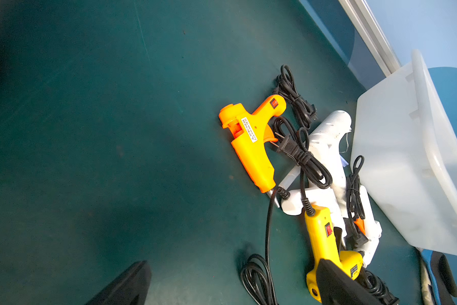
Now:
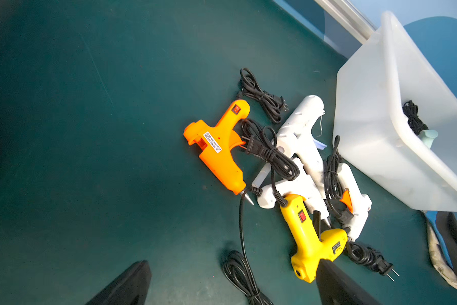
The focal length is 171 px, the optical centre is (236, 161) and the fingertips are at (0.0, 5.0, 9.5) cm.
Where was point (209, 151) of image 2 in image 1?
[244, 138]
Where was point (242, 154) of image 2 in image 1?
[272, 152]
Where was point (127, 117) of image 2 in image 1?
[162, 79]
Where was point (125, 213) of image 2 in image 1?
[143, 187]
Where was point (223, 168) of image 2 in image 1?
[255, 160]
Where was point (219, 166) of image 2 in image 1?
[251, 157]
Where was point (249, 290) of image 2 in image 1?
[267, 303]
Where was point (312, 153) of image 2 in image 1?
[337, 168]
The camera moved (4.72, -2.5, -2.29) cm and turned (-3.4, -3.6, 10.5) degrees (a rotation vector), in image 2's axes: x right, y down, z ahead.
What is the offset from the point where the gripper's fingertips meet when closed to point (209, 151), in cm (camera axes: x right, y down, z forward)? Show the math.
In image 1: (244, 138)
Lens distortion: small
Without the rotation = (244, 138) rotated by (3.4, 3.6, -10.5) degrees = (250, 125)
Parallax in x = 250 − 209 = 41 px
Pixels from centre = 250 − 236 = 14 px
Depth = (focal length × move right − pixels from centre × move ahead) ÷ parallax = (171 × 4.72 − 14 × (-2.29)) ÷ 41 = (807.12 − (-32.06)) ÷ 41 = 839.18 ÷ 41 = 20.5 cm
Right of the camera ≈ -3.1 cm
Down from the camera ≈ -1.1 cm
From the fingertips = (right, down, depth) − fingertips = (-3.1, -1.1, 20.5) − (0.0, 5.0, 9.5) = (-3.1, -6.1, 11.0) cm
Is that point where the fingertips would close? no
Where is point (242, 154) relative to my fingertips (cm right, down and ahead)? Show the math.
In image 1: (272, 152)
Lens distortion: small
Without the rotation = (272, 152) rotated by (3.4, 3.6, -10.5) degrees = (280, 134)
Parallax in x = 280 − 242 = 38 px
Pixels from centre = 280 − 236 = 44 px
Depth = (focal length × move right − pixels from centre × move ahead) ÷ parallax = (171 × 4.72 − 44 × (-2.29)) ÷ 38 = (807.12 − (-100.76)) ÷ 38 = 907.88 ÷ 38 = 23.9 cm
Right of the camera ≈ 1.0 cm
Down from the camera ≈ -0.9 cm
From the fingertips = (right, down, depth) − fingertips = (1.0, -0.9, 23.9) − (0.0, 5.0, 9.5) = (1.0, -5.9, 14.4) cm
Is that point where the fingertips would close? no
